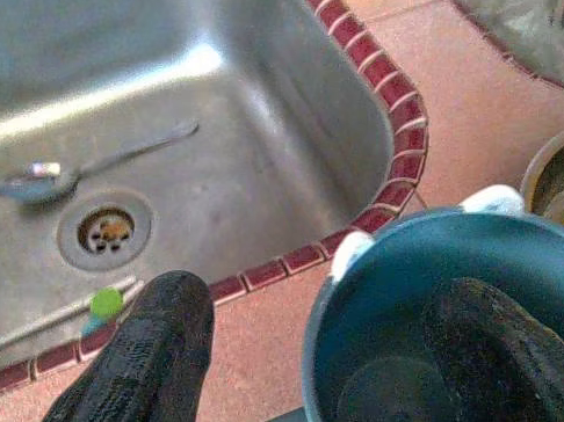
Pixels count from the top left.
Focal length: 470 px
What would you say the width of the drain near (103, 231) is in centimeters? 8.2
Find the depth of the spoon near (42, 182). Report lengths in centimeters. 42.7
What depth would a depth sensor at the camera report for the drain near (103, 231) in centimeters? 41.9
